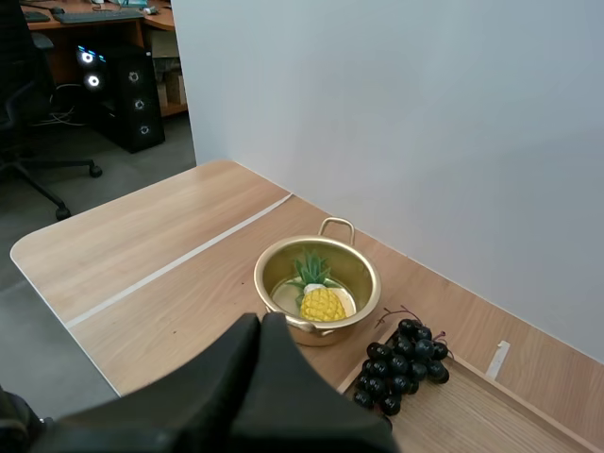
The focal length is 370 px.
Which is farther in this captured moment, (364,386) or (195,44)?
(195,44)

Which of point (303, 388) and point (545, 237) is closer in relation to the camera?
point (303, 388)

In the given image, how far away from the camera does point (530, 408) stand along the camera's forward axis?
16.18 inches

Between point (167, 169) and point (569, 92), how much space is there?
6.631ft

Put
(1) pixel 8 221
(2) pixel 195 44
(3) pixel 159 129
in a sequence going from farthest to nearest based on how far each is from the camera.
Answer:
1. (3) pixel 159 129
2. (1) pixel 8 221
3. (2) pixel 195 44

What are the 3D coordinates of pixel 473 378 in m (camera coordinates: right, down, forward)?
(0.207, 0.182, 0.444)

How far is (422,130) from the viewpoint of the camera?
0.511 metres

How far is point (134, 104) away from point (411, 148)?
197.6 cm

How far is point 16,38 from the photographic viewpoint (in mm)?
1349

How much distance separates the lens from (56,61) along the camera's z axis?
6.851 feet

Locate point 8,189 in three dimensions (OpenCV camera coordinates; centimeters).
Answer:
(-148.7, -20.6, 182.3)

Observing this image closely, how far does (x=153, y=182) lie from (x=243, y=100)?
143.1cm

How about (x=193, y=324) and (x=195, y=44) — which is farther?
(x=195, y=44)

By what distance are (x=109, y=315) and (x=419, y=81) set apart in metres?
0.519

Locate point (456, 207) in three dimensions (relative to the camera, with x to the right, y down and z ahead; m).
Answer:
(0.221, -0.034, 0.531)

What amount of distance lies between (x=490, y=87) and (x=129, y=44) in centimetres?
217.9

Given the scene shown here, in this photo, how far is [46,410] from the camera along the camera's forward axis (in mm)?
1046

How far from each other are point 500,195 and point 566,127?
110 millimetres

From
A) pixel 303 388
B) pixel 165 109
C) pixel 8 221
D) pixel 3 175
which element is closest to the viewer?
pixel 303 388

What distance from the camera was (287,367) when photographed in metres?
0.079

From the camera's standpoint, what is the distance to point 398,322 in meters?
0.506

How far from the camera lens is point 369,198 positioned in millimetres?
631

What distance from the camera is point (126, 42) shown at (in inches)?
81.69
